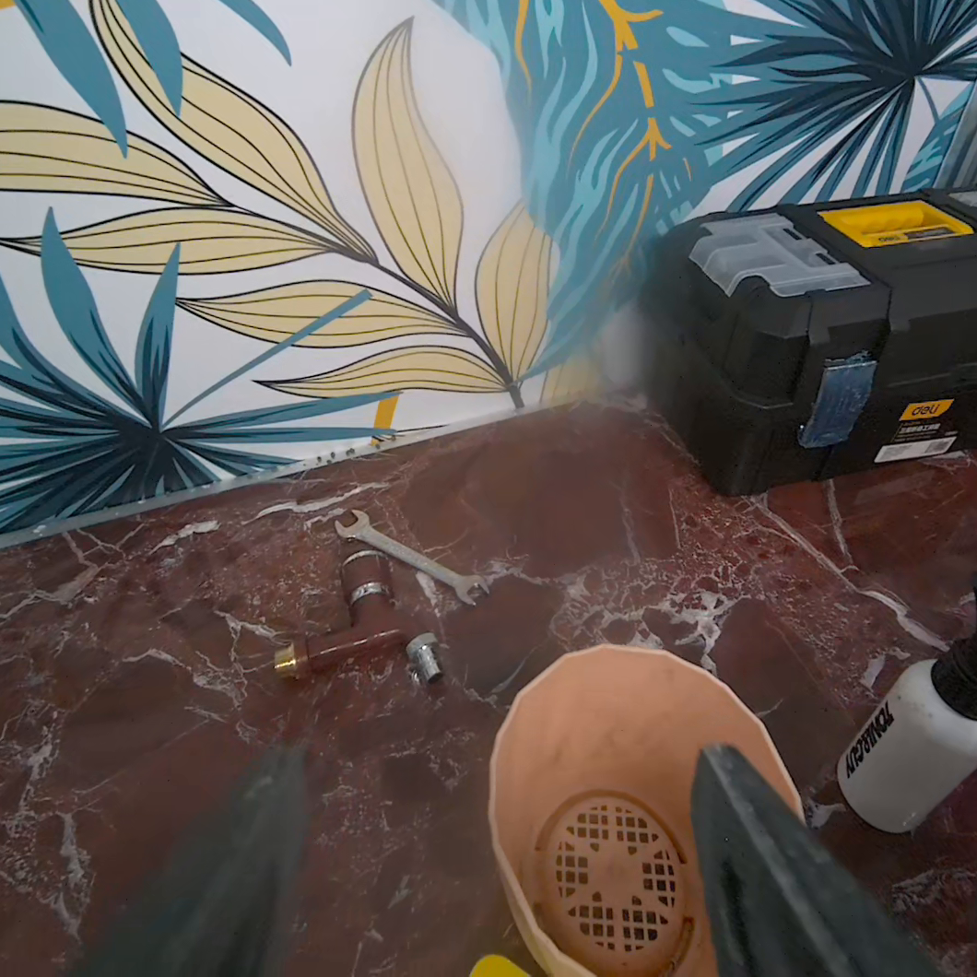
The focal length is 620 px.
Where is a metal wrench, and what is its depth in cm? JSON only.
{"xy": [358, 529], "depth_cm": 53.4}
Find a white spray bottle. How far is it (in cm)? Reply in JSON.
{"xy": [935, 729], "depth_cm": 31.8}
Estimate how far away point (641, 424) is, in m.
0.65
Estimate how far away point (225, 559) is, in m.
0.52
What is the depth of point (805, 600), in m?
0.49
